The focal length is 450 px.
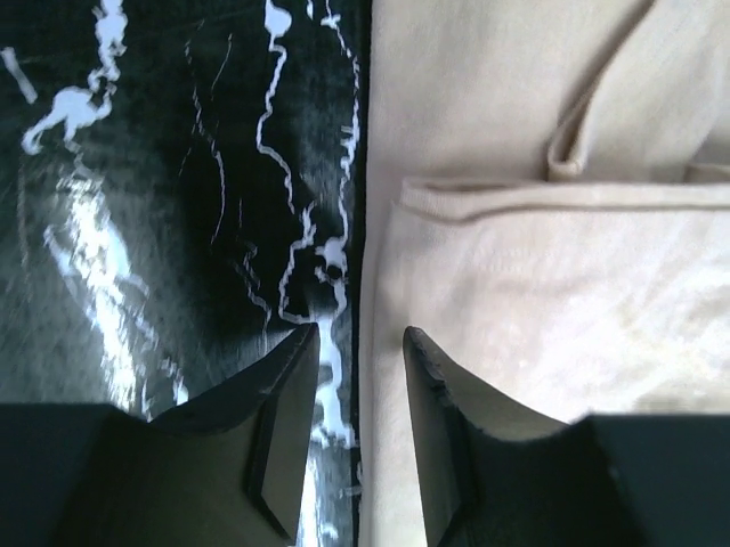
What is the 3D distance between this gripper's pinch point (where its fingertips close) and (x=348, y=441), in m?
0.059

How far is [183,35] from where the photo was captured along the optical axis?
112mm

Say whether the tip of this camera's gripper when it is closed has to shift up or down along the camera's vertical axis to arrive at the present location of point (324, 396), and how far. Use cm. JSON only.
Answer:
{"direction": "down", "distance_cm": 2.6}

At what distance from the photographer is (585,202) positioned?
13.7 cm

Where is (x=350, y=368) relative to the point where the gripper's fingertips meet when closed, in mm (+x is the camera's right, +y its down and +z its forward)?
(-4, 15, 19)

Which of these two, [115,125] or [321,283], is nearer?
[115,125]

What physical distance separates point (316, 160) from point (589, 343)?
132mm

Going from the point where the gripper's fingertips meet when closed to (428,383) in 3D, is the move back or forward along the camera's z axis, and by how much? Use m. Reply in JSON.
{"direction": "back", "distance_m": 0.051}

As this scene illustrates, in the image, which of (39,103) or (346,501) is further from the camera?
(346,501)

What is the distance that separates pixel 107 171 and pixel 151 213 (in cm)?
1.5

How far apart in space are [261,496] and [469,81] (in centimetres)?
11.7

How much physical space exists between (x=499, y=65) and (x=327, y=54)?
49 millimetres

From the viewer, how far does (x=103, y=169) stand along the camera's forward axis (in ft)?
0.383

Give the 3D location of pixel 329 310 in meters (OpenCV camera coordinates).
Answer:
(-0.013, 0.012, 0.156)

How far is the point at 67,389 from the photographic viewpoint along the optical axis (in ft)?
0.444

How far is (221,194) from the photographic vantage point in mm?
129

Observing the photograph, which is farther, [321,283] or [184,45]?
[321,283]

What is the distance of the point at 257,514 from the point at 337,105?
10.8cm

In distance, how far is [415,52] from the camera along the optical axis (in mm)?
123

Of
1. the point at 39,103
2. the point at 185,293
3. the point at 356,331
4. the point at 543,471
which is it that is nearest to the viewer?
the point at 543,471

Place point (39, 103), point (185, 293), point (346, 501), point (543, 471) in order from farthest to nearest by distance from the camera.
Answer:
1. point (346, 501)
2. point (185, 293)
3. point (39, 103)
4. point (543, 471)

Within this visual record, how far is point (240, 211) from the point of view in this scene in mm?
133

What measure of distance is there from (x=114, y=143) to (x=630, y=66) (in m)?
0.158

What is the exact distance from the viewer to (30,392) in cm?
13.2

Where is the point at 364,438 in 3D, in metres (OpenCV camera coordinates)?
(-0.001, 0.063, 0.174)

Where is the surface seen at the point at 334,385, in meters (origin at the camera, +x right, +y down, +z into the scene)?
(-0.012, 0.041, 0.169)

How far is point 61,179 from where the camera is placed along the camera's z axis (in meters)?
0.114
